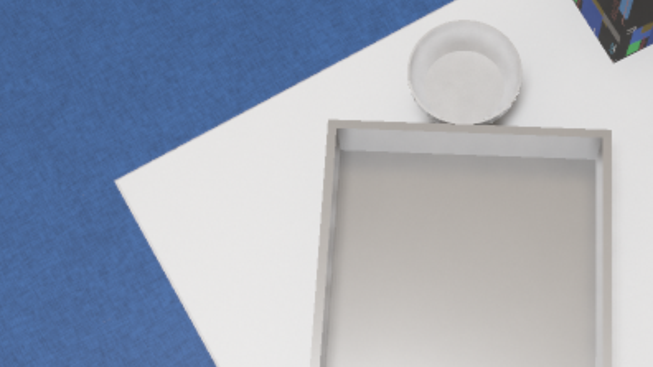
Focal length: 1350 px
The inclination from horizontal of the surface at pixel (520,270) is 0 degrees.
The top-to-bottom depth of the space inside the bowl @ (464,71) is 25 mm.
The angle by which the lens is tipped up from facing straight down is 21 degrees.
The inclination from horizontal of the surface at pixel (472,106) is 0 degrees.
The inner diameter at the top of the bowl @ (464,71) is 78 mm.
